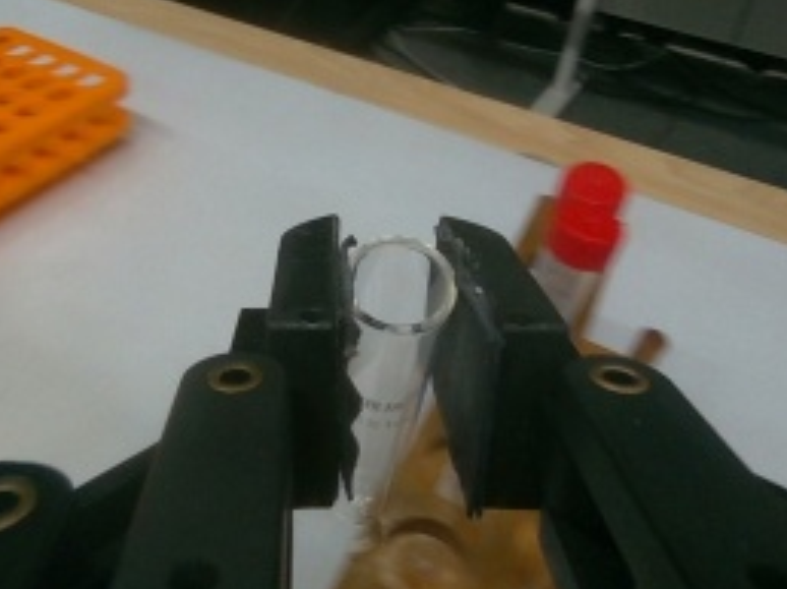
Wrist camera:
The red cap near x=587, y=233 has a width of 0.7 inches.
